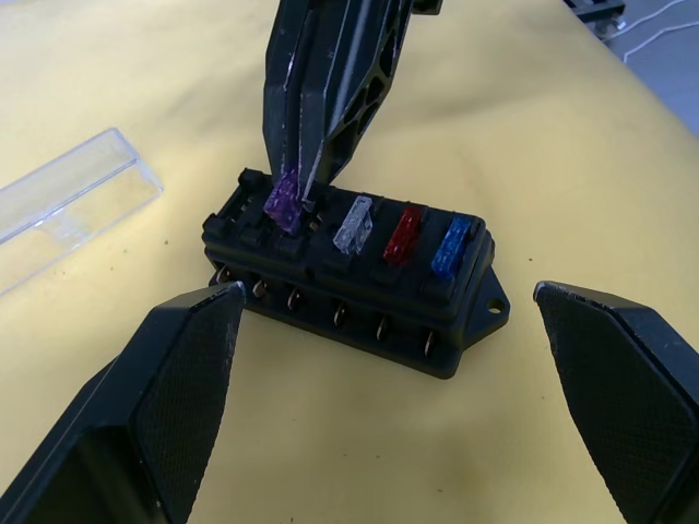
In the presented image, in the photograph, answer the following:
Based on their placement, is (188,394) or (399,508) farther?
(399,508)

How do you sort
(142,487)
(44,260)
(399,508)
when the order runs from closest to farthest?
1. (142,487)
2. (399,508)
3. (44,260)

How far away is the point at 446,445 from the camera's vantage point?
4.93 inches

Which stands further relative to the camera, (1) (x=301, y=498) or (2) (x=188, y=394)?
(1) (x=301, y=498)

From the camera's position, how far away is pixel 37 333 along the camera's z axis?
173 millimetres

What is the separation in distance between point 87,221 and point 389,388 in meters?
0.166

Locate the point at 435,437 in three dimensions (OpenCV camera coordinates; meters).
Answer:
(0.025, 0.053, 0.128)

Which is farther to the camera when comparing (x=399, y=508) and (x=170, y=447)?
(x=399, y=508)

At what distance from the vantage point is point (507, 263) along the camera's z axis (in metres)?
0.159

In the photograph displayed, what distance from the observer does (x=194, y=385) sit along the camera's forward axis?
74 mm

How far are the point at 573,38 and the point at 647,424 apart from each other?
24.0 centimetres

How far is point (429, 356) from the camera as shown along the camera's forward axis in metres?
0.135

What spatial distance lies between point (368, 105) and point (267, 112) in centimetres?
2.9

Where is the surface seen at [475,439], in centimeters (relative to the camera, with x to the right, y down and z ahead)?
(3.6, 5.2, 12.5)

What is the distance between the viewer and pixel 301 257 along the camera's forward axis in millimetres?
136

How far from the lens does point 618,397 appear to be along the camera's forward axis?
72 millimetres

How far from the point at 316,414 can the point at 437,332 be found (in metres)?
0.047

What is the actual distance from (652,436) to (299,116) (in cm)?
10.7

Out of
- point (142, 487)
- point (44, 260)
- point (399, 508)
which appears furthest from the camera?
point (44, 260)

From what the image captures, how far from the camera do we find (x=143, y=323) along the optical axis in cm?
7.3

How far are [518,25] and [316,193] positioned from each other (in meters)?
0.202

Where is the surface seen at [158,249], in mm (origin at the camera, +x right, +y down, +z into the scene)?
(-84, -4, 189)

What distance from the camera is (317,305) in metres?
0.148
